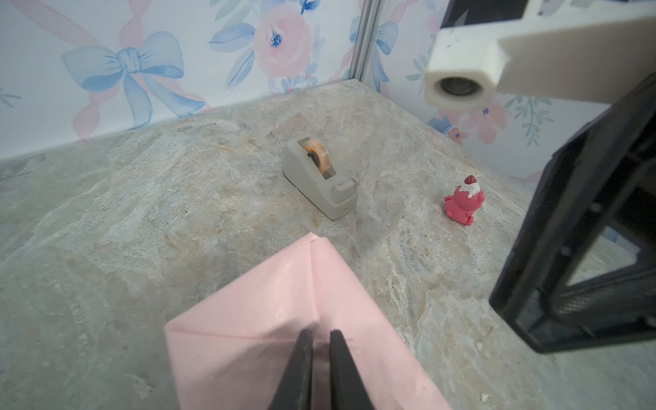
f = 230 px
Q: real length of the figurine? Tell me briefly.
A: Looks like 6.3 centimeters.
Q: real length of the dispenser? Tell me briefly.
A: Looks like 12.3 centimeters.
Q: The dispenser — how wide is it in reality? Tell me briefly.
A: I'd say 5.6 centimeters.
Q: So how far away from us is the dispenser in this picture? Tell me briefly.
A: Roughly 29.9 centimeters from the viewpoint.
